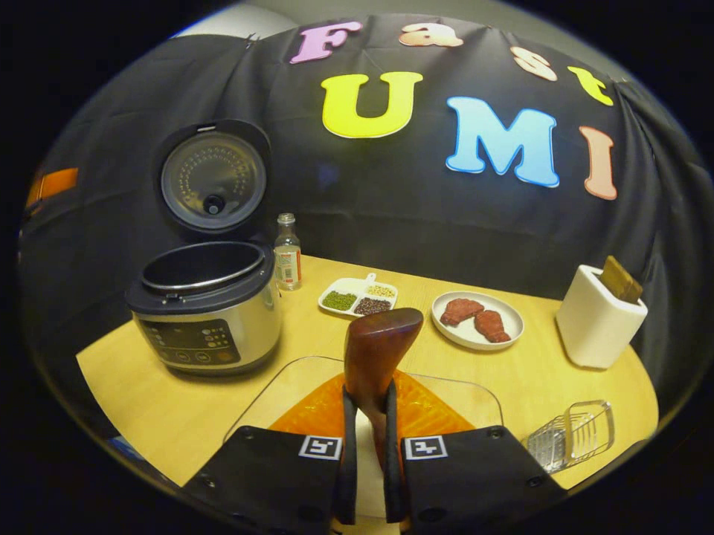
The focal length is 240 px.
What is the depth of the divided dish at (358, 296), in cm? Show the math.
Physical span ~ 18.9 cm
Edge pixels: (318, 302), (397, 290)
Apparent span = sqrt((397 - 318)**2 + (302 - 290)**2) = 80 px
Depth = focal length * physical span / apparent span = 240 * 18.9 / 80 = 56.7 cm
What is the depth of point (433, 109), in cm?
55.6
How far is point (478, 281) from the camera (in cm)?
74.5
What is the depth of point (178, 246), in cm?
34.5
